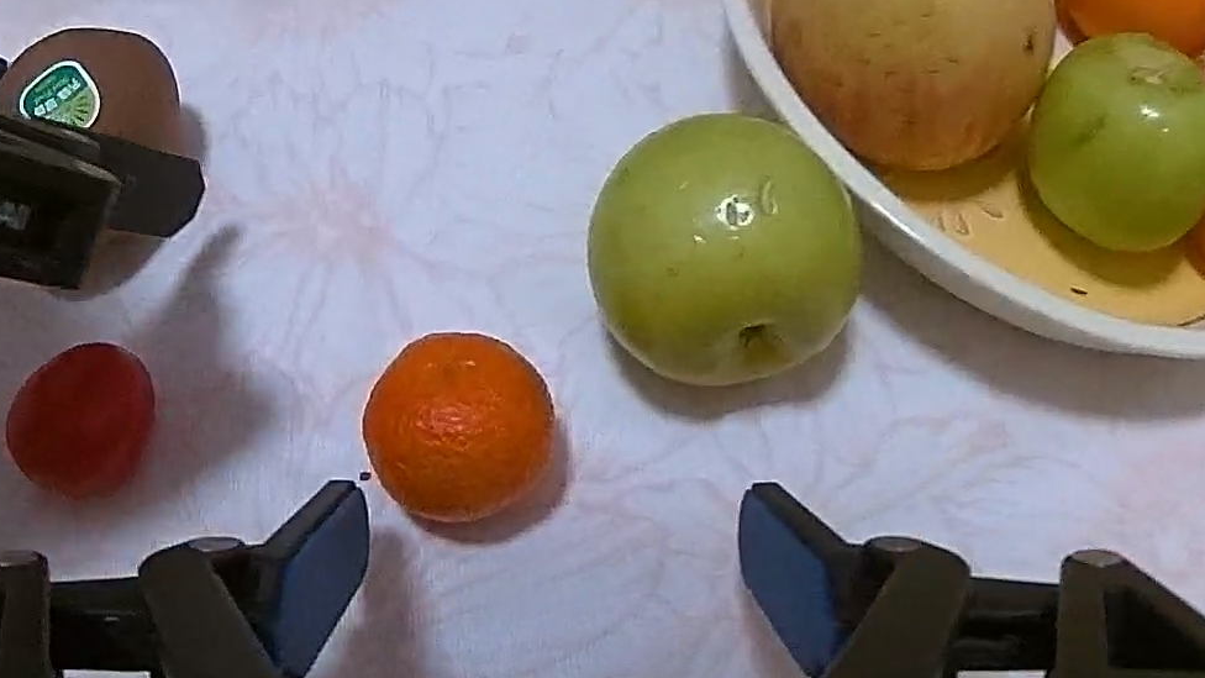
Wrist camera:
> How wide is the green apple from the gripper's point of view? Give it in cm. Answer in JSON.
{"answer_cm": 5.3}
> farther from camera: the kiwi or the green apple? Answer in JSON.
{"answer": "kiwi"}
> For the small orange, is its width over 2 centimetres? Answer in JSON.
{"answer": true}
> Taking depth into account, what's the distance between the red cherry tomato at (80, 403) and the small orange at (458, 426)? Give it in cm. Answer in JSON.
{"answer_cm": 7.9}
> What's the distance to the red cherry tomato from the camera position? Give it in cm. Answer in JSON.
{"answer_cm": 16.9}
